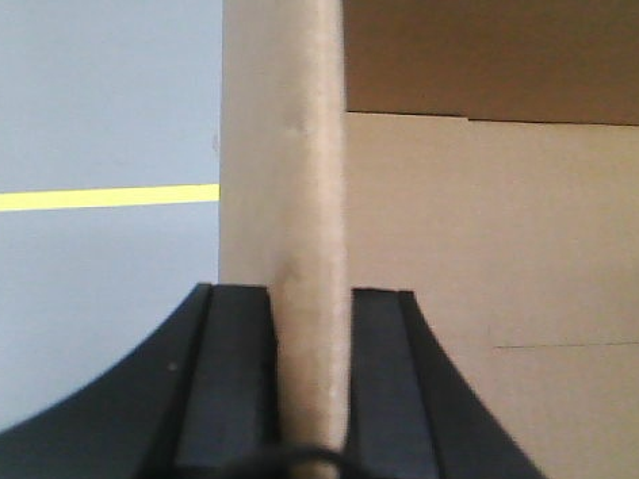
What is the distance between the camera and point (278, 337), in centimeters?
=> Maybe 9.8 cm.
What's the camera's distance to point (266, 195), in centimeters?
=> Estimated at 11.6 cm.
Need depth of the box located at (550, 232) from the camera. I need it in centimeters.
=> Close to 36.6 cm.
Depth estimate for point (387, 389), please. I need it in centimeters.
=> It's about 8.6 cm away.
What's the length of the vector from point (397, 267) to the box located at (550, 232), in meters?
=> Estimated: 0.090 m.
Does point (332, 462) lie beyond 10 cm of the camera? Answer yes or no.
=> no
